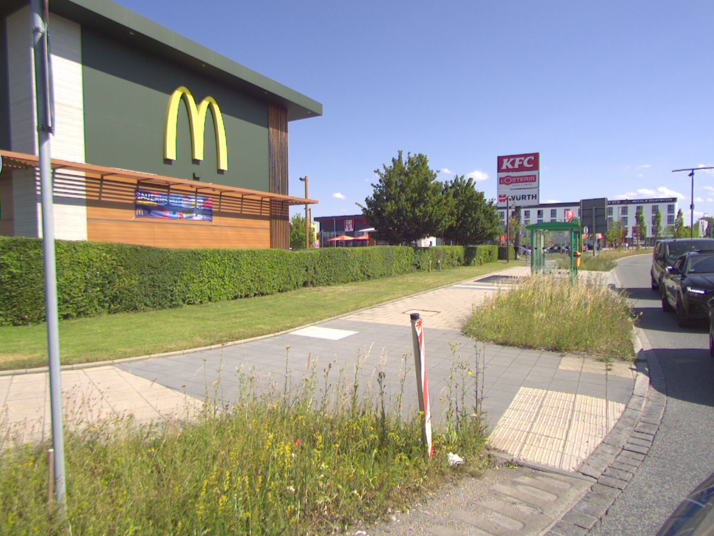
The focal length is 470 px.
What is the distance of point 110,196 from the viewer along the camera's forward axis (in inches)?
634

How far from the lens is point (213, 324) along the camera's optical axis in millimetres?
9081

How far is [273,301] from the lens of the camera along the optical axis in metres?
12.9

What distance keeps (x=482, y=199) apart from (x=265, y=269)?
79.1ft

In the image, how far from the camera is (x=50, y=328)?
862 centimetres

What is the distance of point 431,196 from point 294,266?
1179 cm

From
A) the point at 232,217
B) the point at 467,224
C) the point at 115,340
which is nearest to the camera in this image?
the point at 115,340

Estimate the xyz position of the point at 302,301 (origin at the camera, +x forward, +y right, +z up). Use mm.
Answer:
(12979, -1546, -909)

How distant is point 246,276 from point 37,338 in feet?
21.2

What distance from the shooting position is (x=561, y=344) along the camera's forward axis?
7870 mm

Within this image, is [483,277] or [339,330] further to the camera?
[483,277]

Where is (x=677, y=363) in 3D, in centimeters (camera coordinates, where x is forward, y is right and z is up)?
(735, 478, -137)

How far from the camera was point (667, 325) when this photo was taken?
11.1 meters

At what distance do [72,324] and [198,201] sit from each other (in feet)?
37.5

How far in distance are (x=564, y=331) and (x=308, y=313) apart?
5.37 meters

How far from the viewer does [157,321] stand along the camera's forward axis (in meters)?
9.37

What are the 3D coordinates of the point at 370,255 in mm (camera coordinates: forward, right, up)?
(20549, 582, 516)

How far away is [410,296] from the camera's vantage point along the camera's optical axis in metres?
14.6

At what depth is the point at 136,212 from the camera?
55.9 ft

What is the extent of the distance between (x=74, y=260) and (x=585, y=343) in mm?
9893

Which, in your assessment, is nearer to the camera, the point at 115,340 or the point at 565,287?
the point at 115,340

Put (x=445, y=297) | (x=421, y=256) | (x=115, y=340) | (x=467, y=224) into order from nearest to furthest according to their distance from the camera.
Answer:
(x=115, y=340) < (x=445, y=297) < (x=421, y=256) < (x=467, y=224)

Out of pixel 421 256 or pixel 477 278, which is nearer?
pixel 477 278
